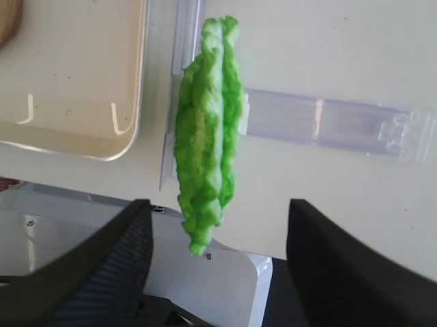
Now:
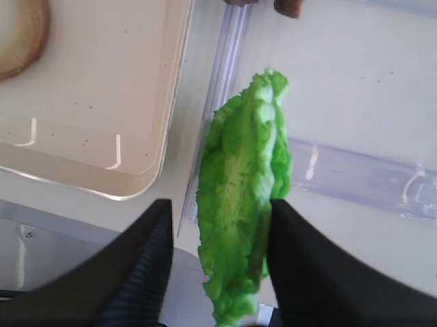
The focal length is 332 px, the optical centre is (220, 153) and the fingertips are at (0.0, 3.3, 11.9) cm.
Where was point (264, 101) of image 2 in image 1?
[211, 34]
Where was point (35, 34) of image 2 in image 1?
[9, 8]
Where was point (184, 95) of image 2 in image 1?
[154, 55]
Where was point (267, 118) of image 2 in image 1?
[213, 46]
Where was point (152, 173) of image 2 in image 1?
[132, 133]
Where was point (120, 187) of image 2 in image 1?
[106, 149]
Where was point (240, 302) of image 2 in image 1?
[204, 212]
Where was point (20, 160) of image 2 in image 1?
[21, 136]
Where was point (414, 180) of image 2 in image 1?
[376, 119]
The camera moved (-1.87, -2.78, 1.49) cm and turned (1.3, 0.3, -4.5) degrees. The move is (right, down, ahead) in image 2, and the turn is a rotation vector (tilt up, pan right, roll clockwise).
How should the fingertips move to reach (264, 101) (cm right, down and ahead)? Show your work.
In image 1: (211, 34)
Lens distortion: small
Corrected for the turn = (211, 34) rotated by (-1.3, -0.3, 4.5) degrees = (218, 42)
Shift in y = 42 - 101 = -59 px
Pixels from centre = 42 - 153 = -111 px
Depth = (focal length * move down - pixels from centre * move ahead) / shift = (332 * (-2.78) - (-111) * 1.49) / (-59) = (-922.96 - (-165.39)) / (-59) = -757.57 / (-59) = 12.8 cm
Right of the camera = (x - centre x) * depth / focal length = (264 - 220) * 12.8 / 332 = 1.7 cm
Down from the camera = (y - centre y) * depth / focal length = (101 - 153) * 12.8 / 332 = -2.0 cm
From the fingertips = (right, down, depth) - fingertips = (1.7, -2.0, 12.8) - (0.0, 3.3, 11.9) = (1.7, -5.3, 0.9) cm
Would the fingertips close on that exact spot? no
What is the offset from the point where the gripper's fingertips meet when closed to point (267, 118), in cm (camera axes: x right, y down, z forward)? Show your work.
In image 1: (213, 46)
Lens distortion: small
Corrected for the turn = (213, 46) rotated by (-1.3, -0.3, 4.5) degrees = (219, 54)
Shift in y = 54 - 118 = -64 px
Pixels from centre = 54 - 153 = -99 px
Depth = (focal length * move down - pixels from centre * move ahead) / shift = (332 * (-2.78) - (-99) * 1.49) / (-64) = (-922.96 - (-147.51)) / (-64) = -775.45 / (-64) = 12.1 cm
Right of the camera = (x - centre x) * depth / focal length = (267 - 220) * 12.1 / 332 = 1.7 cm
Down from the camera = (y - centre y) * depth / focal length = (118 - 153) * 12.1 / 332 = -1.3 cm
From the fingertips = (right, down, depth) - fingertips = (1.7, -1.3, 12.1) - (0.0, 3.3, 11.9) = (1.7, -4.6, 0.2) cm
Would the fingertips close on that exact spot? no
